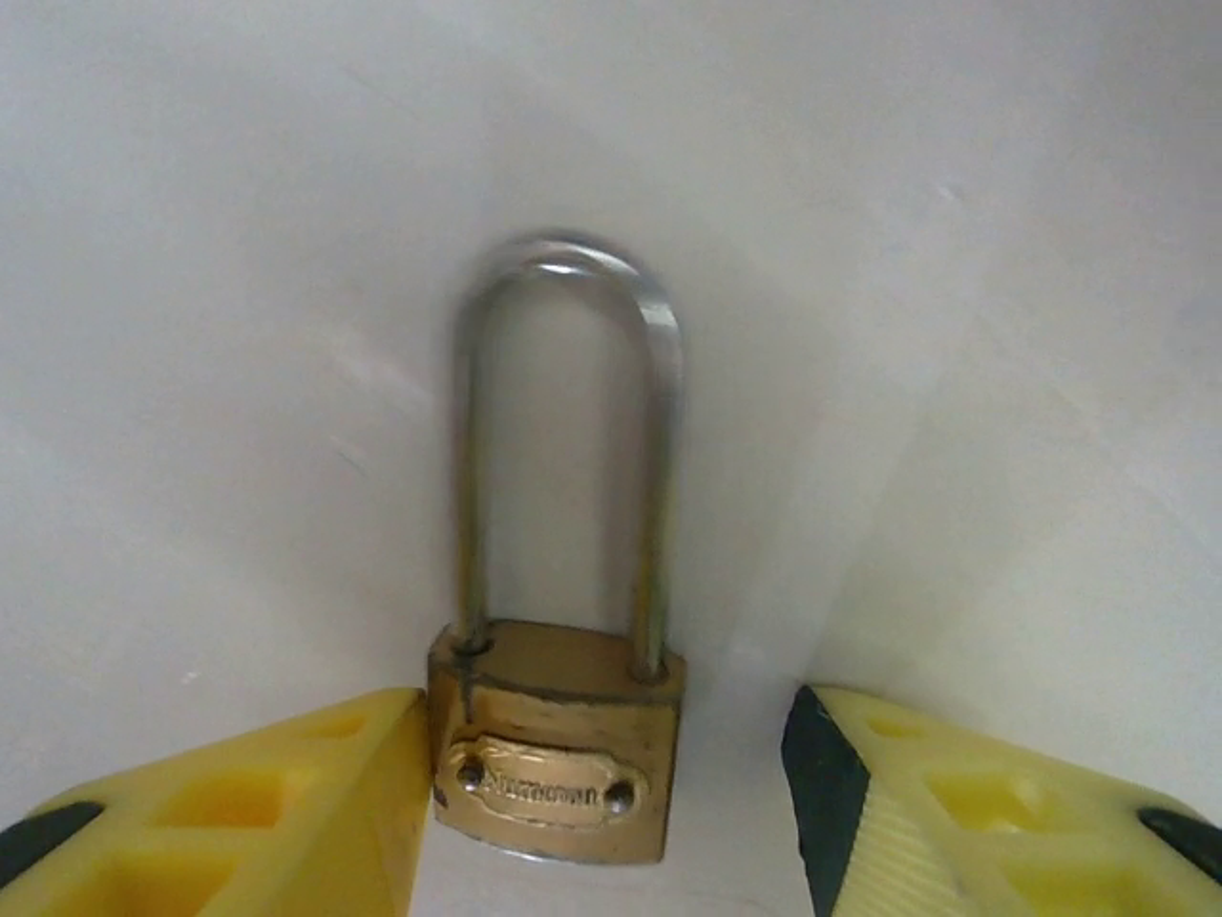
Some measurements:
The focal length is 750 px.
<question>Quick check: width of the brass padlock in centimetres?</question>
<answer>2.4 cm</answer>
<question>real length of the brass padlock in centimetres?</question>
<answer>7.0 cm</answer>
